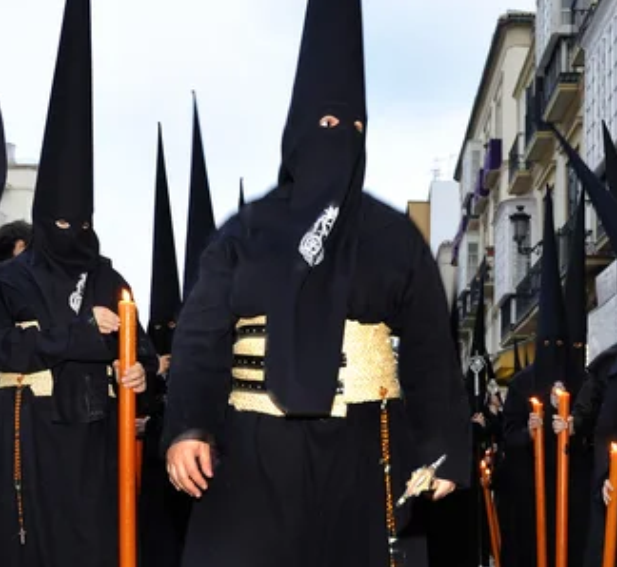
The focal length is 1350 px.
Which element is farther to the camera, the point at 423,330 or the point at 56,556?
the point at 56,556

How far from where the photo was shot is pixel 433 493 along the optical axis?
4136mm

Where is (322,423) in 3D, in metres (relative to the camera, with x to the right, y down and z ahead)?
(0.04, 0.42, 4.08)

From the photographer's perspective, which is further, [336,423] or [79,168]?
[79,168]

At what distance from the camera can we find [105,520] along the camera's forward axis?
561cm

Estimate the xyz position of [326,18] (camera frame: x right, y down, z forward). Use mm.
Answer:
(55, -819, 4237)

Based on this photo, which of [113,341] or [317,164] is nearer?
[317,164]

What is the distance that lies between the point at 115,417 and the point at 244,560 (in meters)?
1.93

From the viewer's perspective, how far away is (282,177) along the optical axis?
14.2 feet

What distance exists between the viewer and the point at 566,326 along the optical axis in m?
10.1

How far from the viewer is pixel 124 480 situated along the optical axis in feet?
17.7

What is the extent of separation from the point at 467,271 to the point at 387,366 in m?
56.3

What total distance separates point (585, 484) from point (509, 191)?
30.9 metres

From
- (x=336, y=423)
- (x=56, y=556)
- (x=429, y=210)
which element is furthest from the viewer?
(x=429, y=210)

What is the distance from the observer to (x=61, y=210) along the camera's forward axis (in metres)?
5.79

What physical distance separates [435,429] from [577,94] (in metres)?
26.2

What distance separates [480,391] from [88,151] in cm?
1154

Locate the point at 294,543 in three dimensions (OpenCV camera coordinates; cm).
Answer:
(-4, 77, 399)

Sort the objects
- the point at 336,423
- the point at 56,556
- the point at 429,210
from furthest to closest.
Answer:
the point at 429,210 → the point at 56,556 → the point at 336,423

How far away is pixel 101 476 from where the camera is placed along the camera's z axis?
5650mm

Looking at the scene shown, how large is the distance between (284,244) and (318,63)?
58cm

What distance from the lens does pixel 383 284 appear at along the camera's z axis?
13.6ft

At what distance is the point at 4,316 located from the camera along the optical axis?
5638mm
